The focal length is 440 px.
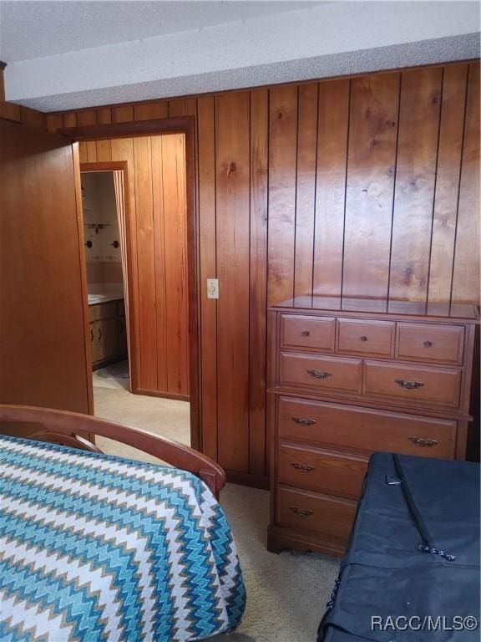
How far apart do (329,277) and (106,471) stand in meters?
1.51

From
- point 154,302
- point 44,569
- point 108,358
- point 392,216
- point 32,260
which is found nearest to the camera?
point 44,569

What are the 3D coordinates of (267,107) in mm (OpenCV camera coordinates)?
(147, -1158, 2379)

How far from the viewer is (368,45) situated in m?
1.83

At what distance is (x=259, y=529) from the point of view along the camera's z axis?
2.33m

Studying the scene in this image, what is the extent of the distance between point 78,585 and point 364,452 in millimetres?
1304

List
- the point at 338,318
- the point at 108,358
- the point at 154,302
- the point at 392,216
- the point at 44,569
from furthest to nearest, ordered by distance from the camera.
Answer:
the point at 108,358 → the point at 154,302 → the point at 392,216 → the point at 338,318 → the point at 44,569

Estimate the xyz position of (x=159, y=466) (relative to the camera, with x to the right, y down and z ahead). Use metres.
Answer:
(-0.28, 0.50, 1.51)

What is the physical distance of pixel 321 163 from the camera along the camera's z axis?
2.32 metres

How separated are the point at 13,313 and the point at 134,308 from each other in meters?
1.73

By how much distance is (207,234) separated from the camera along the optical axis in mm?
2631

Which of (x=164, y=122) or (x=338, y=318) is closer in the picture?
(x=338, y=318)

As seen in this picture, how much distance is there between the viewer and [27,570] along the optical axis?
1.01 metres

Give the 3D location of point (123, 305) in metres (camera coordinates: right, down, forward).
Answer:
(-1.44, -0.19, 5.39)

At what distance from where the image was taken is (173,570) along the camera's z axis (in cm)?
122

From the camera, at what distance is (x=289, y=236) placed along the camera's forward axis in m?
2.45

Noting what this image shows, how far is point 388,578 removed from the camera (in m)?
0.82

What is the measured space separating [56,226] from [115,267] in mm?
2958

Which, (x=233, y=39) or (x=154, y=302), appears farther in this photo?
(x=154, y=302)

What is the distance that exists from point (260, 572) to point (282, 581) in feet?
0.37

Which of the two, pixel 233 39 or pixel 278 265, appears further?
pixel 278 265

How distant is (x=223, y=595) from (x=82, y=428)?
31.0 inches

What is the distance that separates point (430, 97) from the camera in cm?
207
